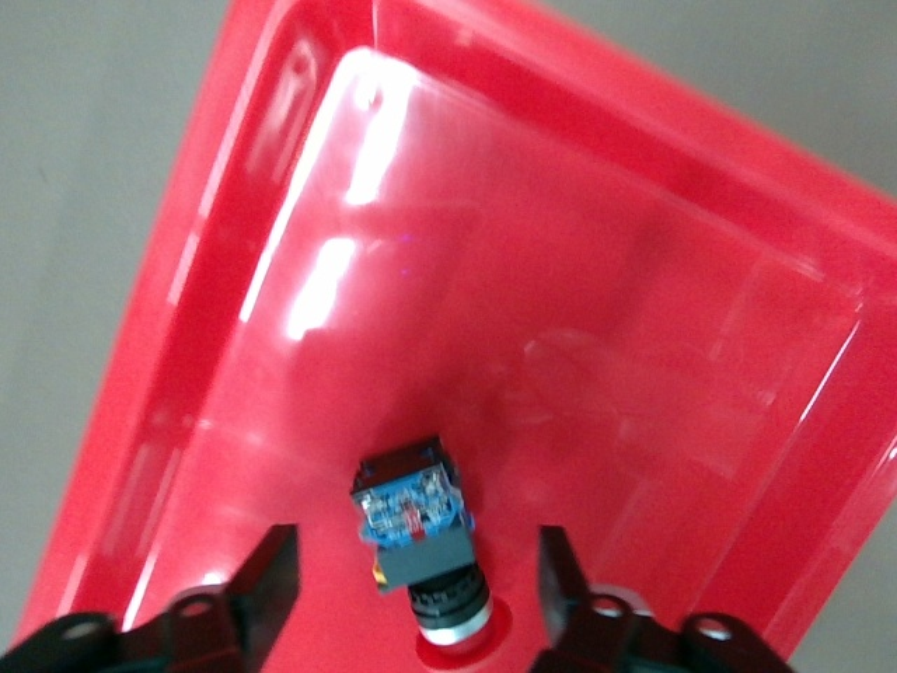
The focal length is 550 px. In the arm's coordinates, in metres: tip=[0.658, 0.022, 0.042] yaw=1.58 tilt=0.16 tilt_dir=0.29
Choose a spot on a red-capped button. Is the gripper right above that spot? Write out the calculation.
Red-capped button: at (414, 522)
Where the gripper would land: (419, 521)
Offset right in the image ≈ -0.002 m
Offset up in the image ≈ -0.001 m
Image right, in the arm's axes = (cos(yaw), sin(yaw)) = (cos(1.58), sin(1.58)) = (-0.009, 1.000)
Image up, in the arm's axes = (-sin(yaw), cos(yaw)) = (-1.000, -0.009)
Move = offset right * image right + offset up * image up = -0.002 * (-0.009, 1.000) + (-0.001) * (-1.000, -0.009) = (0.001, -0.002) m
Goal = tip + move = (0.658, 0.022) + (0.001, -0.002) = (0.659, 0.020) m
Length of the move = sqrt(0.001^2 + (-0.002)^2) = 0.002 m
Lined up (within 0.02 m)? 0.002 < 0.02, so yes
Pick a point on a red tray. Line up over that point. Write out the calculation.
Red tray: at (561, 281)
Where the gripper would land: (419, 521)
Offset right in the image ≈ 0.053 m
Offset up in the image ≈ 0.074 m
Image right, in the arm's axes = (cos(yaw), sin(yaw)) = (cos(1.58), sin(1.58)) = (-0.009, 1.000)
Image up, in the arm's axes = (-sin(yaw), cos(yaw)) = (-1.000, -0.009)
Move = offset right * image right + offset up * image up = 0.053 * (-0.009, 1.000) + 0.074 * (-1.000, -0.009) = (-0.074, 0.052) m
Goal = tip + move = (0.658, 0.022) + (-0.074, 0.052) = (0.584, 0.074) m
Length of the move = sqrt((-0.074)^2 + 0.052^2) = 0.090 m
Lined up to begin with (within 0.02 m)? 0.090 >= 0.02, so no
